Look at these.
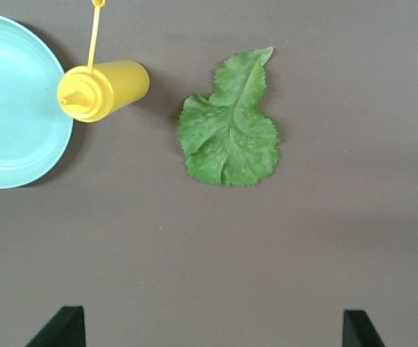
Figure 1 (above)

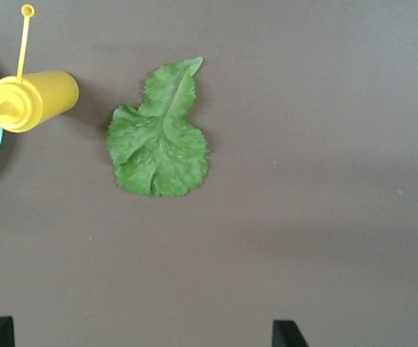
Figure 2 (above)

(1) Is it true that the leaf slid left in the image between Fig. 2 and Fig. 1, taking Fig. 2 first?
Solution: no
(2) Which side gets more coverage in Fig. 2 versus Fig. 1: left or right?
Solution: right
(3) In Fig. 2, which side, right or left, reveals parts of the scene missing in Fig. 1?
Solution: right
